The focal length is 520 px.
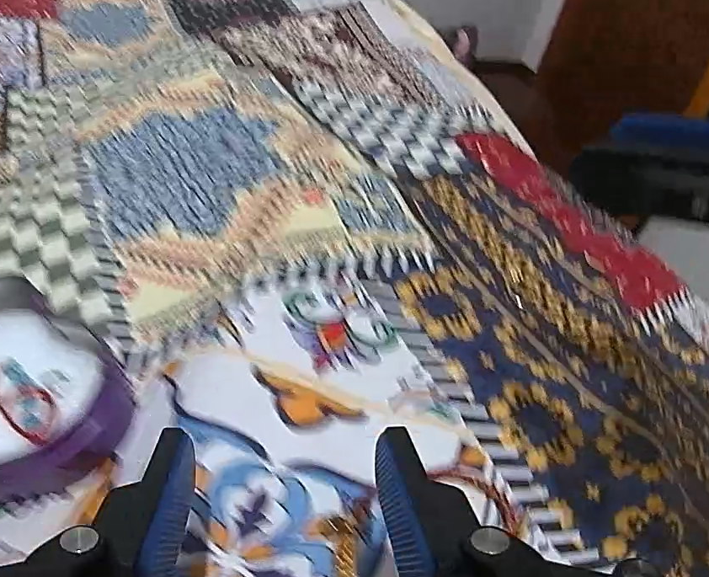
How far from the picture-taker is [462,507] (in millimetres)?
90

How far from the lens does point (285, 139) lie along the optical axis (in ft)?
0.99

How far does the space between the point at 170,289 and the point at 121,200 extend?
72mm

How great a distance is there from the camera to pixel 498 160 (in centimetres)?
37.4

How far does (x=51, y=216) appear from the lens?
0.25 m

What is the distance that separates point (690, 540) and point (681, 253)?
118.7 cm

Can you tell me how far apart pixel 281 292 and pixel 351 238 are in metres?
0.05

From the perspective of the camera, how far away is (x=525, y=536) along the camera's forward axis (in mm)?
154

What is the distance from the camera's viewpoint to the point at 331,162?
0.962 ft

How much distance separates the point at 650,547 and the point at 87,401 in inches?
7.95

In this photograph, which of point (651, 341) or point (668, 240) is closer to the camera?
point (651, 341)

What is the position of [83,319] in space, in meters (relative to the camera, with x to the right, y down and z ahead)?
(-0.127, 0.014, 0.221)

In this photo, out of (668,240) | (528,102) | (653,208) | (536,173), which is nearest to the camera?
(653,208)

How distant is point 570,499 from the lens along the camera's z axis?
0.545 ft

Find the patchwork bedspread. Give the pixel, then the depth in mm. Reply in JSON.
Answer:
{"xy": [202, 174], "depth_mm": 294}

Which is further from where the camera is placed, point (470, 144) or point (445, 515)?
point (470, 144)

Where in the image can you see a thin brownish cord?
(488, 494)

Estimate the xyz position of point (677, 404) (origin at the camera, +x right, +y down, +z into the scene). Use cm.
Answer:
(16.7, 5.6, 22.3)

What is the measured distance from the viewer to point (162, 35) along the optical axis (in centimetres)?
52.3

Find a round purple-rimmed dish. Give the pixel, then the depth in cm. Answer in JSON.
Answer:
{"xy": [25, 393], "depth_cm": 16.8}
